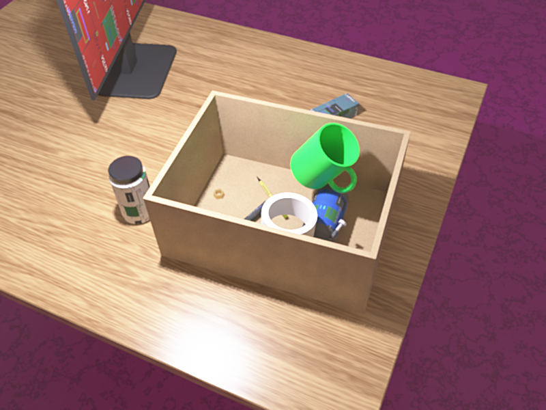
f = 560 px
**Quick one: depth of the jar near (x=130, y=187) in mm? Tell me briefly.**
Estimated at 1042 millimeters.

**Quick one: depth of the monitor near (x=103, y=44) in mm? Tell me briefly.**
Estimated at 1226 millimeters.

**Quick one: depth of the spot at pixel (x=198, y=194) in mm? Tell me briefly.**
Estimated at 1168 millimeters.

